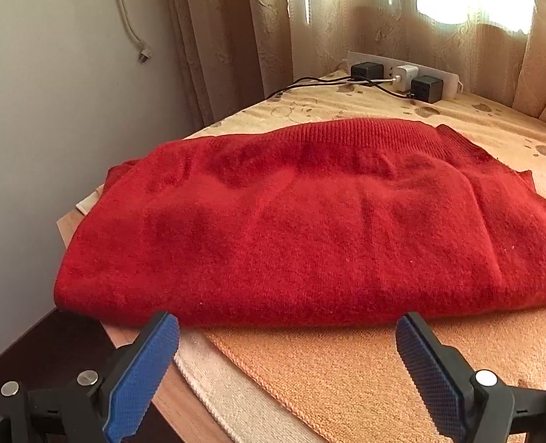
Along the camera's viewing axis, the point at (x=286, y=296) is 17.7 cm out.
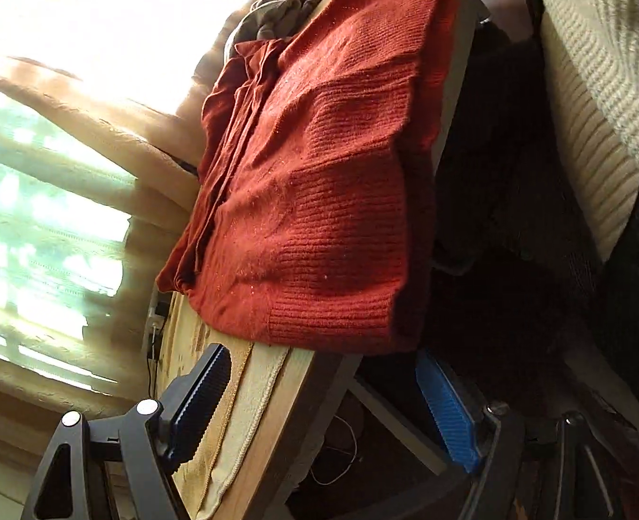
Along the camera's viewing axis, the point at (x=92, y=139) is 47.4 cm out.
